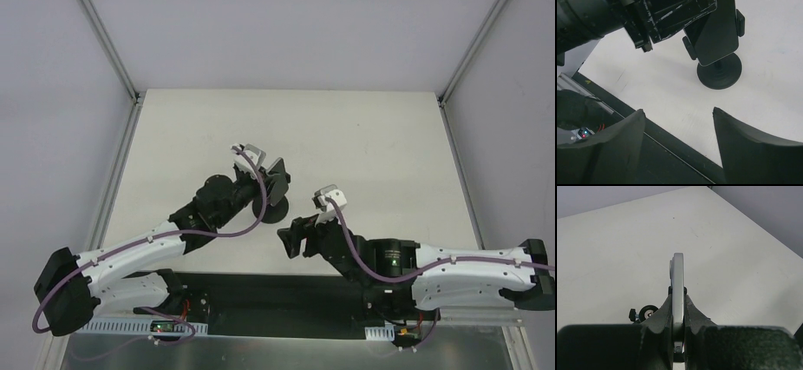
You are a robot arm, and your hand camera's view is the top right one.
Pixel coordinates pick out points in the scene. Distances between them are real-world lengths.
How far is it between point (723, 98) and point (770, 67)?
13.0 centimetres

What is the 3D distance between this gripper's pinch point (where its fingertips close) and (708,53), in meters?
0.14

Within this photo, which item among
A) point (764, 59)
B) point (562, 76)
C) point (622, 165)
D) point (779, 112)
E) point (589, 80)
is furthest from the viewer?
point (562, 76)

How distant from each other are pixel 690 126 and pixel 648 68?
0.23m

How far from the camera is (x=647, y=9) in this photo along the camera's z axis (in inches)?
5.61

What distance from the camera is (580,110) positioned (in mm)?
354

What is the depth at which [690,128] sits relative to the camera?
14.17 inches

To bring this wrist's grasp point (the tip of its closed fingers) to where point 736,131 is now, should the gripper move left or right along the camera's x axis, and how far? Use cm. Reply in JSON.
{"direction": "right", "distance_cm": 3.5}

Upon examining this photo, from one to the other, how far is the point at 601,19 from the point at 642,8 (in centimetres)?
4.1

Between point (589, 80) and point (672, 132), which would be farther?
point (589, 80)

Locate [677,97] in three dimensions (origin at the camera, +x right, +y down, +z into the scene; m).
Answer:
(-0.007, 0.008, 0.399)

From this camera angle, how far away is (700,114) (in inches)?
14.32

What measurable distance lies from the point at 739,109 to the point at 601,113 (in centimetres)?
37.5

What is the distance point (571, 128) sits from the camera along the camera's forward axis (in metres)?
0.36

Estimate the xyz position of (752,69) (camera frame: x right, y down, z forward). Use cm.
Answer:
(17.4, -6.0, 36.2)

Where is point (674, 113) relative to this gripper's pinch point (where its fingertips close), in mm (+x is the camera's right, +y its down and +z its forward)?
(-15, 33, 237)

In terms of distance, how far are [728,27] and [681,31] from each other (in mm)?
286

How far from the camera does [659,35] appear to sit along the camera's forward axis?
0.544 ft

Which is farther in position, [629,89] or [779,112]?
[629,89]

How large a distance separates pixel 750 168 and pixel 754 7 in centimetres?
48.1

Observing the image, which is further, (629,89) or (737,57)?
(629,89)

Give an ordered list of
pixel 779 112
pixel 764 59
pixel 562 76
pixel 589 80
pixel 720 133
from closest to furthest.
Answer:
pixel 720 133
pixel 779 112
pixel 764 59
pixel 589 80
pixel 562 76

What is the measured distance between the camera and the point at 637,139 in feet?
0.41

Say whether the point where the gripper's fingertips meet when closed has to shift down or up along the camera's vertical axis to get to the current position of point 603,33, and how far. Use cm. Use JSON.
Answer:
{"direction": "up", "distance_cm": 8.3}

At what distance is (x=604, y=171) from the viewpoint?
2.78 inches

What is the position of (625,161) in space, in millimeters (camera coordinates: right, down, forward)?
(-35, 43, 95)

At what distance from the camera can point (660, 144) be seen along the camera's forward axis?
1.209 feet
